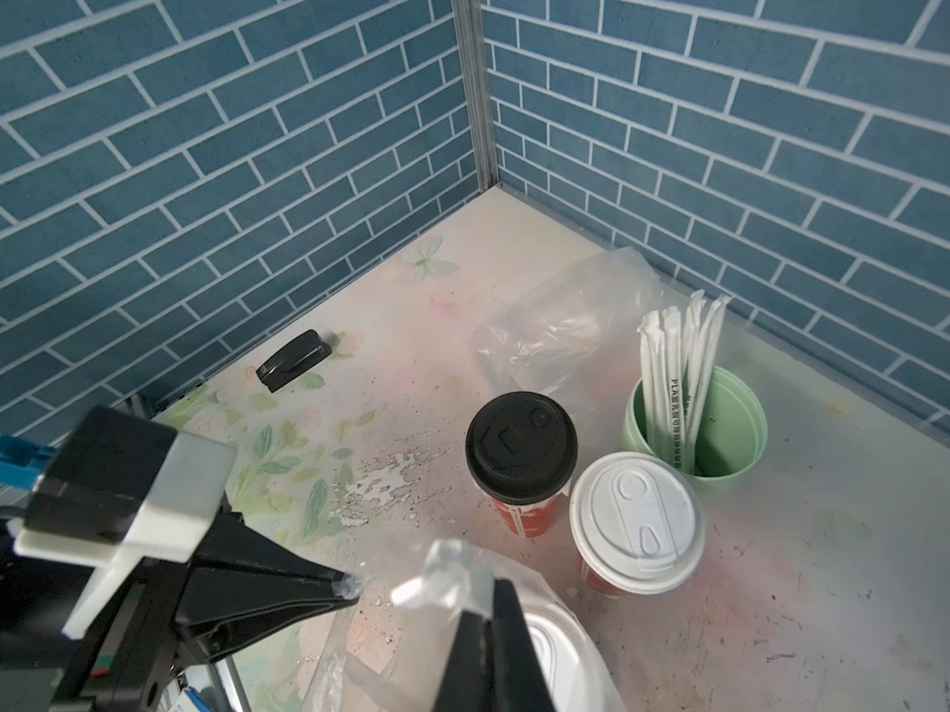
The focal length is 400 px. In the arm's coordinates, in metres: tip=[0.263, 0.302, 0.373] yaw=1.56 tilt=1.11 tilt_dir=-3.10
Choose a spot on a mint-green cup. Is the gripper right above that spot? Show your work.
Mint-green cup: at (735, 426)
Where the gripper would land: (526, 669)
Offset right in the picture ≈ 0.207 m
Offset up in the picture ≈ 0.170 m
Picture right, in the arm's axes = (cos(yaw), sin(yaw)) = (cos(1.56), sin(1.56)) = (0.011, 1.000)
Picture up, in the arm's axes = (-sin(yaw), cos(yaw)) = (-1.000, 0.011)
Move = offset right × picture right + offset up × picture up = 0.207 × (0.011, 1.000) + 0.170 × (-1.000, 0.011) = (-0.168, 0.209) m
Target = tip + move = (0.263, 0.302) + (-0.168, 0.209) = (0.095, 0.511) m
Distance to move = √((-0.168)² + 0.209²) = 0.268 m
Lined up (within 0.02 m)? 0.268 ≥ 0.02, so no
